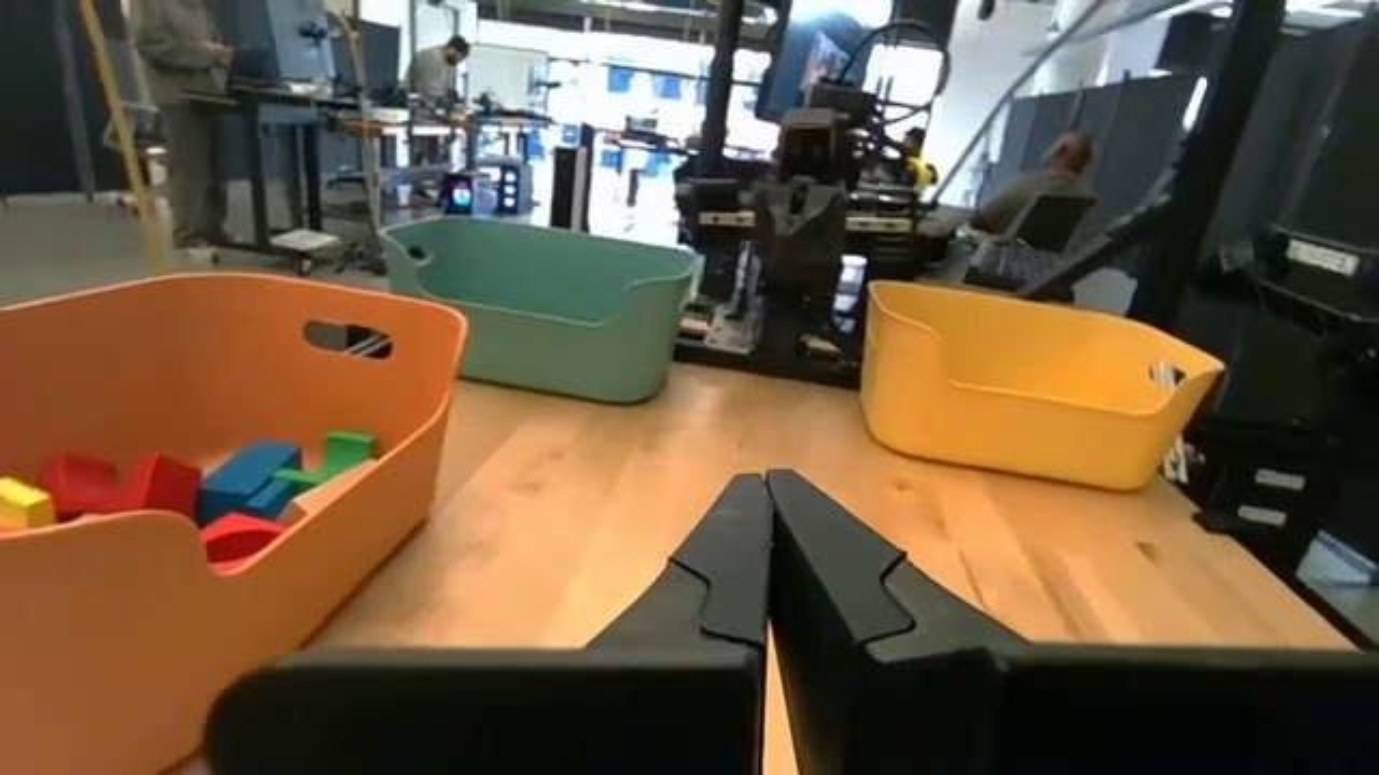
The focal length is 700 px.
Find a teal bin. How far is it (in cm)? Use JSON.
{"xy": [567, 298], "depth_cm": 74.9}
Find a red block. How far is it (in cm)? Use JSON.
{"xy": [78, 476], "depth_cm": 34.0}
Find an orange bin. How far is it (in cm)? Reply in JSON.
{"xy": [169, 364], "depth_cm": 40.3}
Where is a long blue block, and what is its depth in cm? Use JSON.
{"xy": [238, 481], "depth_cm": 37.0}
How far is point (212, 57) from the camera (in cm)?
354.1
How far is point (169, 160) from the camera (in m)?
3.729
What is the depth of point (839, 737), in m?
0.067
